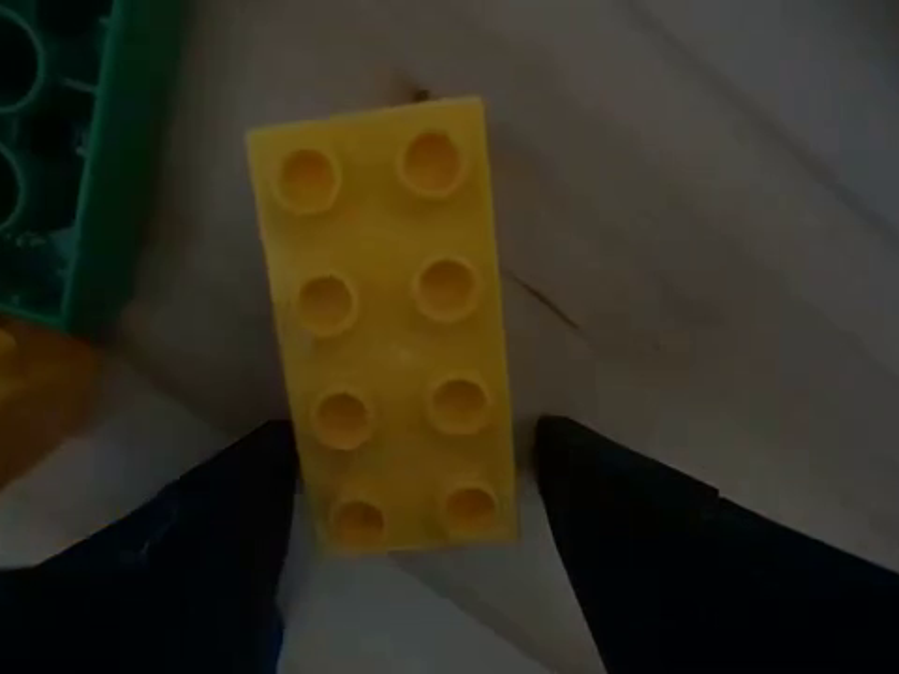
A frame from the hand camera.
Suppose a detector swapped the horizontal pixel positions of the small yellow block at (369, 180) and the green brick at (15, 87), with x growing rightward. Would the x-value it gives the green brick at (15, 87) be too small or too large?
Too large.
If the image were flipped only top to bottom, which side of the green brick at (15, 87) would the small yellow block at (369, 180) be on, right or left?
Right.
